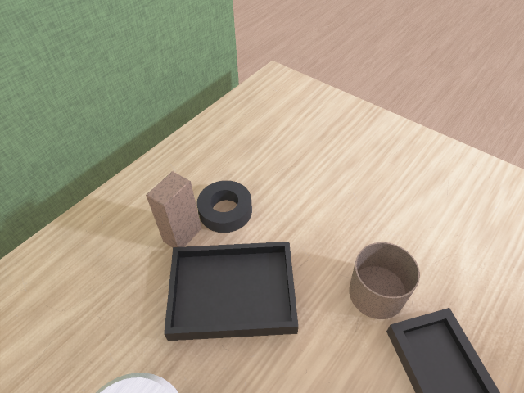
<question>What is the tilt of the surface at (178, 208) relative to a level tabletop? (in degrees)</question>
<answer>90°.</answer>
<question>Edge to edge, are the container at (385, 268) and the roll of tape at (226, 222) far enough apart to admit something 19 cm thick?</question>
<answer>No.</answer>
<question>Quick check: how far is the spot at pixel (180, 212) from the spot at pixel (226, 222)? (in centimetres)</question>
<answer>6 cm.</answer>
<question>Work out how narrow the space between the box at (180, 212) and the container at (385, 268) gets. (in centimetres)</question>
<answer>17 cm.</answer>
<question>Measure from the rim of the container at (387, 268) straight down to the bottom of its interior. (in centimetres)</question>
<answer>4 cm.</answer>
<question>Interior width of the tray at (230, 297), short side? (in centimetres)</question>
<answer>8 cm.</answer>
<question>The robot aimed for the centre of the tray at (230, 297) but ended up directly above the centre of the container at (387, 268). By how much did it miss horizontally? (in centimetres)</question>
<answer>14 cm.</answer>
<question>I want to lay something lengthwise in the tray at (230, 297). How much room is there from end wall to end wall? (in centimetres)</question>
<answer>11 cm.</answer>
